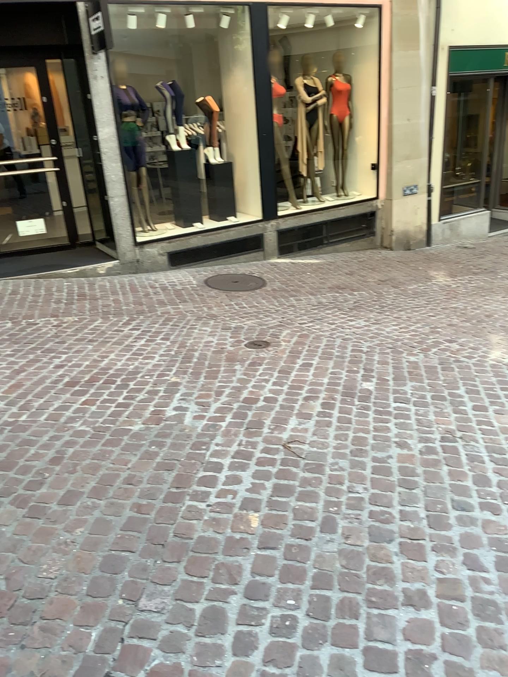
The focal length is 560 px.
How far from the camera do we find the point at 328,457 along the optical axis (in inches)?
103

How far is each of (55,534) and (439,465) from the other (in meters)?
1.66

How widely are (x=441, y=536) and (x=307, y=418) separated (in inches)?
41.5

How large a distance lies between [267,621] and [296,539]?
0.38m

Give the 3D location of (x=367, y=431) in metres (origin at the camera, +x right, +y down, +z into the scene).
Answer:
(0.57, 0.48, 2.87)

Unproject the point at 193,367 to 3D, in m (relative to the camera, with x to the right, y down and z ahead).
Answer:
(-0.41, 0.21, 3.74)

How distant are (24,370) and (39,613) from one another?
2.17 m

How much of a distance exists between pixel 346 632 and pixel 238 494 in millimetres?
773

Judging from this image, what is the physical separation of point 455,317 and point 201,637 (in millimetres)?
3829

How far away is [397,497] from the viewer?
91.6 inches

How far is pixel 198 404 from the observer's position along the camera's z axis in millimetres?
3180

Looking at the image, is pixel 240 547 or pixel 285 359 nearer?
pixel 240 547

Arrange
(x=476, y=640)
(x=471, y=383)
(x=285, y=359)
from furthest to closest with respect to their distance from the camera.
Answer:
(x=285, y=359), (x=471, y=383), (x=476, y=640)

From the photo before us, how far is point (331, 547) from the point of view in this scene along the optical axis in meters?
2.05

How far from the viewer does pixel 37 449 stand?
2.71m

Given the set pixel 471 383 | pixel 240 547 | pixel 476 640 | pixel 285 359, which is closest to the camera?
pixel 476 640

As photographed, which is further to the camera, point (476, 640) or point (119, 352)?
point (119, 352)

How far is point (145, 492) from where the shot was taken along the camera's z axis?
239 cm

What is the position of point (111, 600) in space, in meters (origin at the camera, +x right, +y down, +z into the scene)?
(-0.48, 0.88, 1.87)

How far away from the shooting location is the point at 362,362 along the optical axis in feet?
12.5

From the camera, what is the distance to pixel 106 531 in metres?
2.17

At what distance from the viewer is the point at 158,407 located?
124 inches
